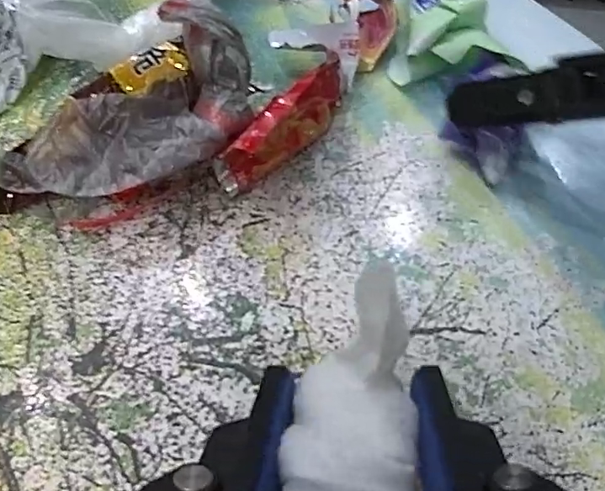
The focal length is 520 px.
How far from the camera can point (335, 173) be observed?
0.641ft

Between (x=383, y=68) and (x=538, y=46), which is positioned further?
(x=538, y=46)

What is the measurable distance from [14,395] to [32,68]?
0.165 meters

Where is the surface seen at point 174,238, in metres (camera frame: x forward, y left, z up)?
(0.170, 0.043, 0.002)

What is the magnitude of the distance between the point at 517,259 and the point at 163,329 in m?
0.122

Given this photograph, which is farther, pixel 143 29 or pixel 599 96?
pixel 143 29

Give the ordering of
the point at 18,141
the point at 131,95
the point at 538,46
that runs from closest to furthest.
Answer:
1. the point at 131,95
2. the point at 18,141
3. the point at 538,46

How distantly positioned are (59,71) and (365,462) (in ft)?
0.791

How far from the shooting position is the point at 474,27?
0.240 metres

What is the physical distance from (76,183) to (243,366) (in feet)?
0.257

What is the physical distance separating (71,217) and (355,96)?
0.136 m

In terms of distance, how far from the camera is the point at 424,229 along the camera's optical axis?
180 millimetres

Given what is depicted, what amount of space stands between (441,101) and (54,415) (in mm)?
211

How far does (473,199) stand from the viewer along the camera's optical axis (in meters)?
0.192

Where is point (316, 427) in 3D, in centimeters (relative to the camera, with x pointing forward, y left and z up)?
(9.6, -0.2, -3.5)

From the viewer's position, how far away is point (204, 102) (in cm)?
17.2

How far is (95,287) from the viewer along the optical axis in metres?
0.155

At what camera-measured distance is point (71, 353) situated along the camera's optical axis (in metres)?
0.139

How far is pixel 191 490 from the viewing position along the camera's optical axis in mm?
75

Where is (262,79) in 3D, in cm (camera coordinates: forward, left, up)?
(23.8, 2.0, 7.9)

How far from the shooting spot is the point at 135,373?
0.137m

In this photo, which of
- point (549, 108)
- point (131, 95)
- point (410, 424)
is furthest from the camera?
point (131, 95)
